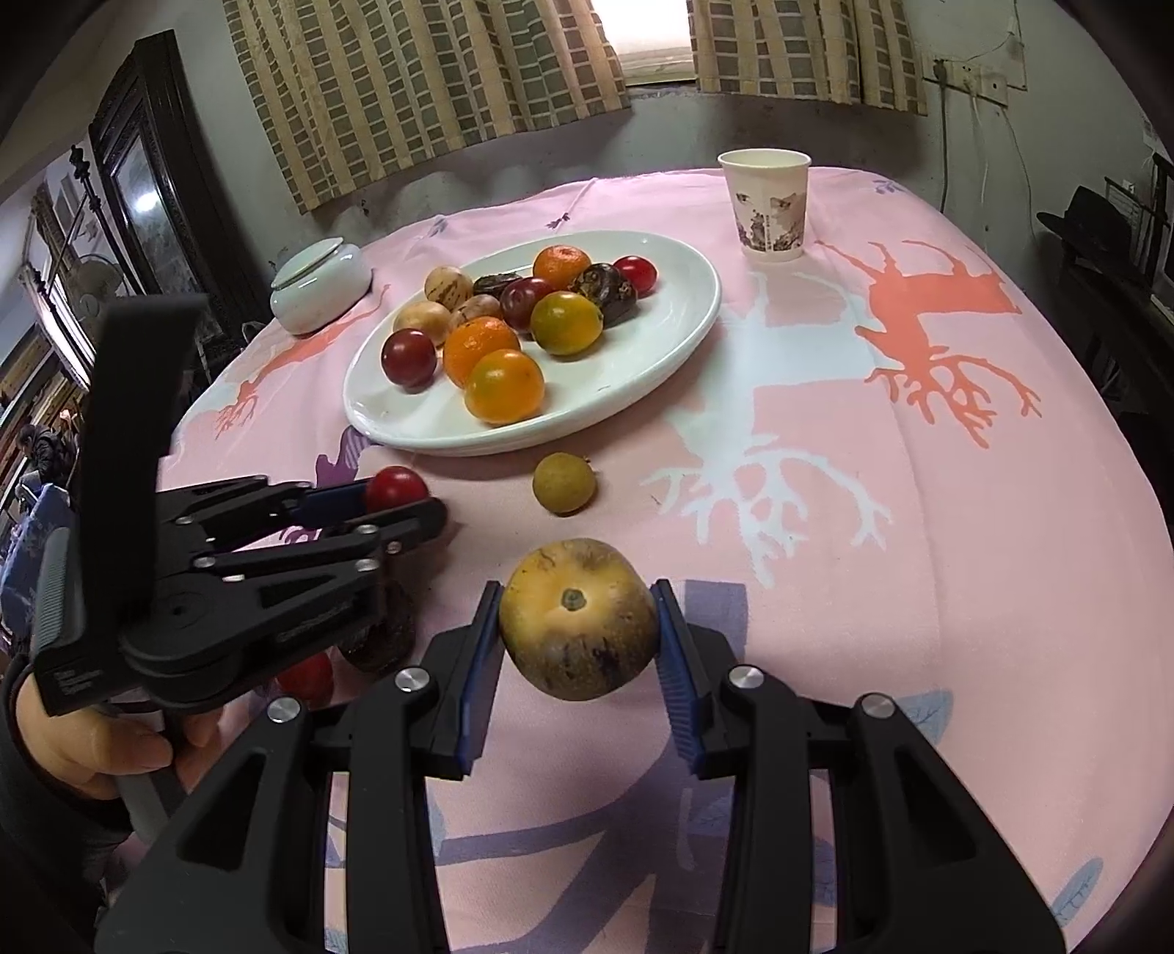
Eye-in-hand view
Prompt: If the photo is trimmed a little at a time from the top, which of the paper cup or the red tomato at x=397, y=485 gets cut off first?
Response: the paper cup

Prompt: Is the strip of image to the left of the paper cup wider than the strip to its right?
Response: yes

Prompt: If the red tomato at x=397, y=485 were nudged slightly to the right from the camera's view, would the red tomato at x=397, y=485 and the paper cup end up further apart or closer together?
Response: closer together

Prompt: To slide the red tomato at x=397, y=485 toward the tan speckled fruit at x=580, y=627, which way do I push it, left or right, from the camera's view?
Response: right

Prompt: If you index the photo as a matrix with rows counted from the top, does the red tomato at x=397, y=485 sit in a later row than the paper cup?
Response: yes

